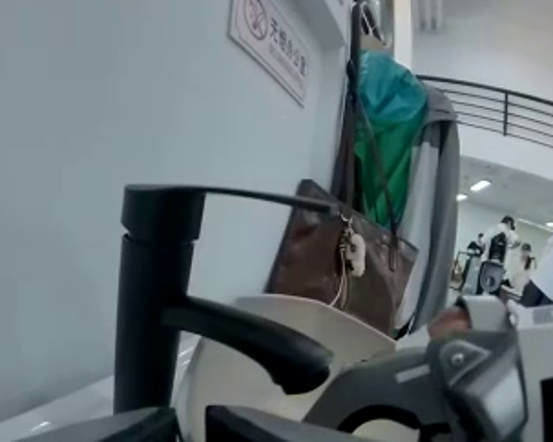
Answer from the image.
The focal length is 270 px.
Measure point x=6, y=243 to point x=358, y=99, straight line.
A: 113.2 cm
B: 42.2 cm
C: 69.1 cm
C

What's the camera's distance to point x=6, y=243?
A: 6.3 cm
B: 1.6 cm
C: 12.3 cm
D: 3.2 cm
C

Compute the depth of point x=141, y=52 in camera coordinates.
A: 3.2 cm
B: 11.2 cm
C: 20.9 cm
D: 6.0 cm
C

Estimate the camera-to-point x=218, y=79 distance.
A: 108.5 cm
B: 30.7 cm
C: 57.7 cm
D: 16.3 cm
B

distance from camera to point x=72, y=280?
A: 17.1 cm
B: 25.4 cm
A

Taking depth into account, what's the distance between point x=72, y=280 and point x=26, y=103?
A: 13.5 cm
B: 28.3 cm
A

